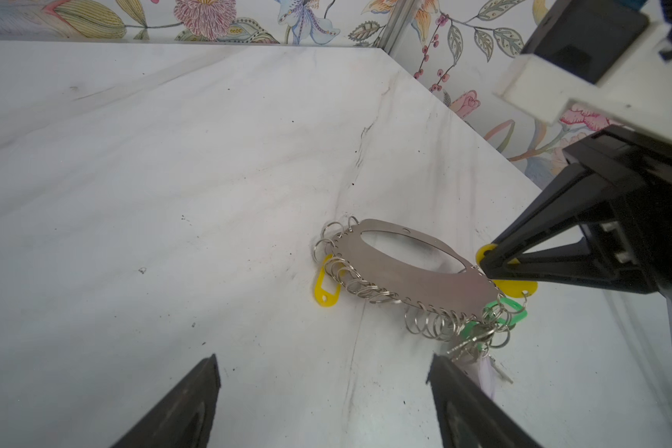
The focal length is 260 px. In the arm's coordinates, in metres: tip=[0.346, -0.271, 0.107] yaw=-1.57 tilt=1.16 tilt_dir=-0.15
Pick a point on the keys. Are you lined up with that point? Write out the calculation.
Keys: pixel (465, 346)
Spot straight below the gripper: (272, 406)
Offset right in the picture ≈ 0.160 m
Offset up in the picture ≈ 0.043 m
Picture right, in the arm's axes = (cos(yaw), sin(yaw)) = (cos(-1.57), sin(-1.57)) = (0.001, -1.000)
Picture up, in the arm's axes = (-sin(yaw), cos(yaw)) = (1.000, 0.001)
Move = offset right × picture right + offset up × picture up = 0.160 × (0.001, -1.000) + 0.043 × (1.000, 0.001) = (0.043, -0.160) m
Target = tip + move = (0.346, -0.271) + (0.043, -0.160) = (0.389, -0.431) m
Distance to move = √(0.043² + (-0.160)²) = 0.166 m
Lined up (within 0.02 m)? 0.166 ≥ 0.02, so no
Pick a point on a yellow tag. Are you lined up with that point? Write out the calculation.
Yellow tag: pixel (324, 288)
Spot straight below the gripper: (272, 406)
Offset right in the picture ≈ 0.036 m
Offset up in the picture ≈ 0.082 m
Picture right, in the arm's axes = (cos(yaw), sin(yaw)) = (cos(-1.57), sin(-1.57)) = (0.001, -1.000)
Picture up, in the arm's axes = (-sin(yaw), cos(yaw)) = (1.000, 0.001)
Move = offset right × picture right + offset up × picture up = 0.036 × (0.001, -1.000) + 0.082 × (1.000, 0.001) = (0.082, -0.036) m
Target = tip + move = (0.346, -0.271) + (0.082, -0.036) = (0.428, -0.307) m
Distance to move = √(0.082² + (-0.036)²) = 0.090 m
Lined up (within 0.02 m)? 0.090 ≥ 0.02, so no
